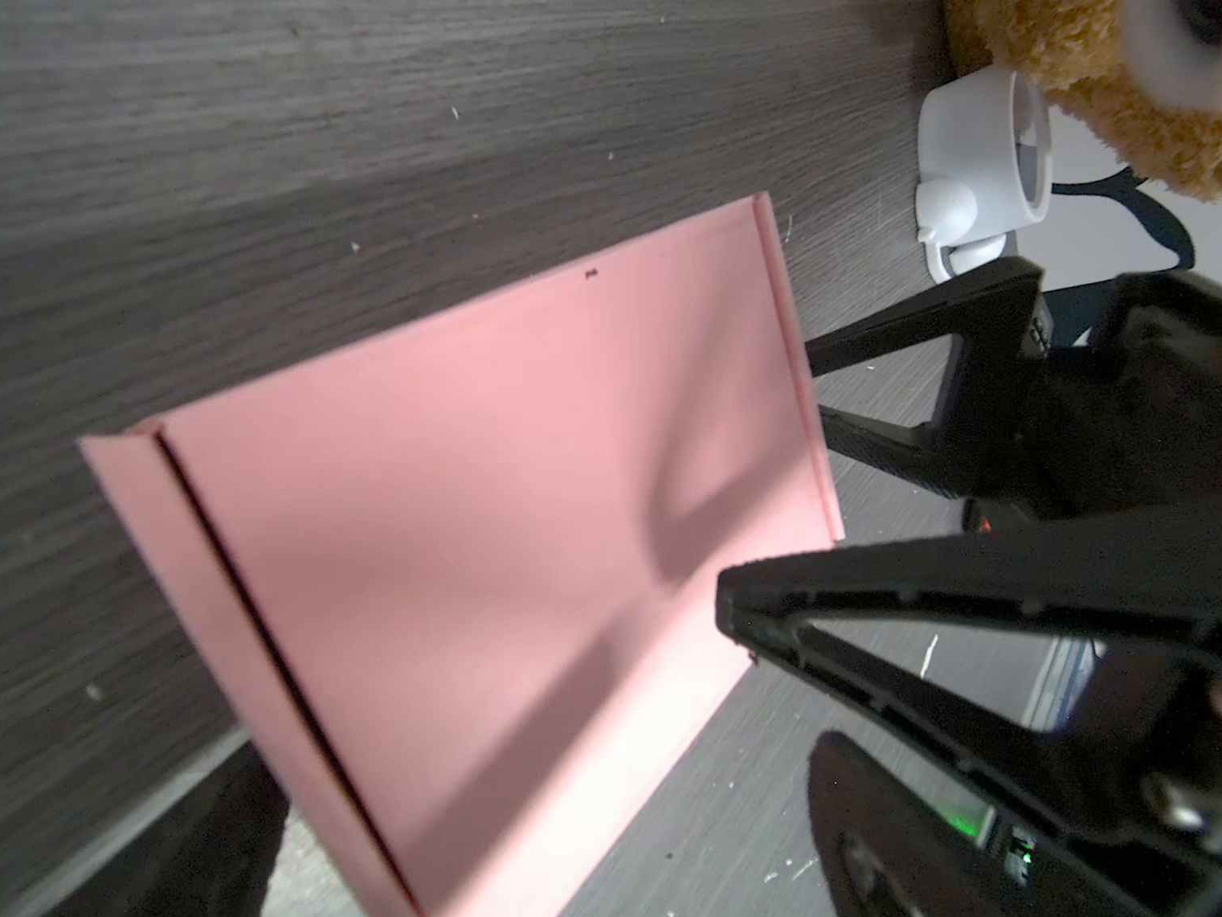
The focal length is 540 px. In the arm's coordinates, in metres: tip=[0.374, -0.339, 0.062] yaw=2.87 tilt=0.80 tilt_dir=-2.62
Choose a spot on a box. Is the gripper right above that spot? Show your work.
Box: at (485, 535)
Where the gripper would land: (529, 765)
Gap right in the image ~ -0.010 m
Gap up in the image ~ 0.040 m
Image right, in the arm's axes = (cos(yaw), sin(yaw)) = (cos(2.87), sin(2.87)) = (-0.963, 0.268)
Image up, in the arm's axes = (-sin(yaw), cos(yaw)) = (-0.268, -0.963)
Move = gap right * image right + gap up * image up = -0.010 * (-0.963, 0.268) + 0.040 * (-0.268, -0.963) = (-0.001, -0.041) m
Target = tip + move = (0.374, -0.339) + (-0.001, -0.041) = (0.373, -0.380) m
Length of the move = sqrt((-0.001)**2 + (-0.041)**2) = 0.041 m
Lined up (within 0.02 m)? 0.041 >= 0.02, so no
